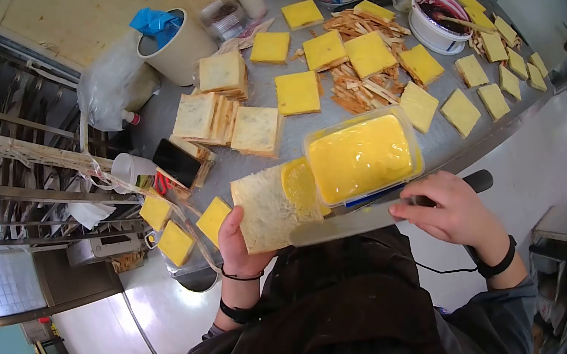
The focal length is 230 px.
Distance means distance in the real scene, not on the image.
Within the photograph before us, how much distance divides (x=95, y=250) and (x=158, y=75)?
111.1 centimetres

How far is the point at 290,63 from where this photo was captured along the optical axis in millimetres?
596

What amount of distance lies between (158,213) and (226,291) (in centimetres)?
41.6

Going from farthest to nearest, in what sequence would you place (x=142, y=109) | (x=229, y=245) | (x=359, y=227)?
(x=142, y=109) > (x=229, y=245) > (x=359, y=227)

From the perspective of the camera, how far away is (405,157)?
1.573 ft

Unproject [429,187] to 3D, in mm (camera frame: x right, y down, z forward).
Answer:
(168, 11, 222)

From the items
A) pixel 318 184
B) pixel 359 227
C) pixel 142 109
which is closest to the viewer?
pixel 359 227

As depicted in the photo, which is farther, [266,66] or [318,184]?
[266,66]

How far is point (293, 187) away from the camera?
0.939 feet

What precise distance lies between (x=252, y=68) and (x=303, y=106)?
0.222 metres

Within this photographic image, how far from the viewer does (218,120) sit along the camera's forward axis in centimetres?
50.2

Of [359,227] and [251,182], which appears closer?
[359,227]

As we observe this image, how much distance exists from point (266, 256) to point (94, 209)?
0.653m

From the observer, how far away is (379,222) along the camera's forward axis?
0.261m

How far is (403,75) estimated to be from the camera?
531 mm

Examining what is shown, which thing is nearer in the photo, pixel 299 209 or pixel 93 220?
pixel 299 209

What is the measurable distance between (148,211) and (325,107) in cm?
60.9

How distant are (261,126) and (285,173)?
0.890 ft

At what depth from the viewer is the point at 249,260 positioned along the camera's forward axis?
12.17 inches

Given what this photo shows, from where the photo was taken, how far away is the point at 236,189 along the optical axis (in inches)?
11.85

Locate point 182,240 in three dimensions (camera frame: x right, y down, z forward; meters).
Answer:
(-0.287, 0.181, 0.585)

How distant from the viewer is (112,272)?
145.5 cm

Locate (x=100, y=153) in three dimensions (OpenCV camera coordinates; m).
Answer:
(-0.651, -0.085, 0.613)
